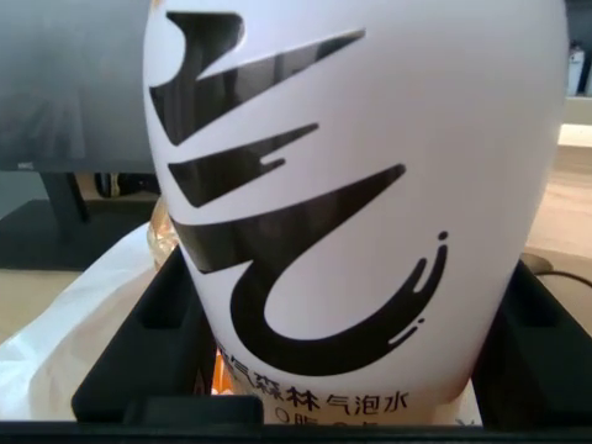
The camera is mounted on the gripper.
> Estimate the distance from the camera to the point at (109, 126). Answer in mm. No need to be exact.
~487 mm.
> What's the range from the camera to the point at (306, 374)? Answer in mm. No need to be exact.
~72 mm.
> What's the range from the camera to the point at (200, 342)? Answer in mm. No need to be exact.
~83 mm.
> What is the distance between the camera and the point at (583, 230)? Answer in mm. No need to be exact.
~453 mm.
